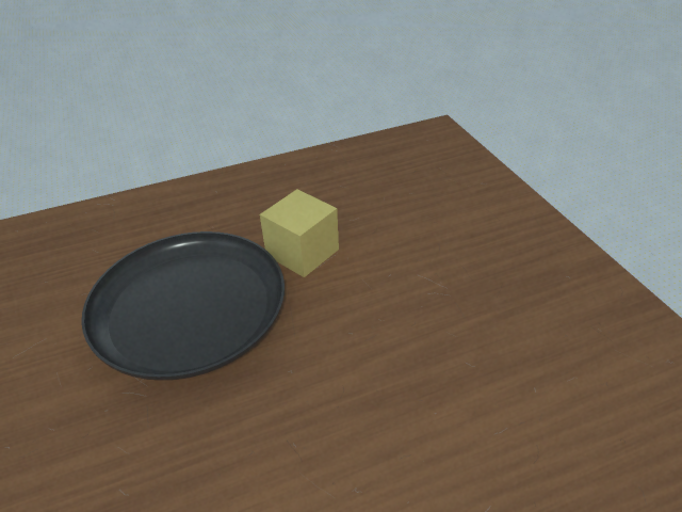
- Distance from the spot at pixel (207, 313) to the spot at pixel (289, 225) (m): 0.10
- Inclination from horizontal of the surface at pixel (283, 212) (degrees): 0
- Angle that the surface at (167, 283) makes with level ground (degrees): 0
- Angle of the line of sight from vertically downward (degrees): 48
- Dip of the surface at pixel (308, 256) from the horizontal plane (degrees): 90
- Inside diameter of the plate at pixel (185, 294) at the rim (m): 0.16
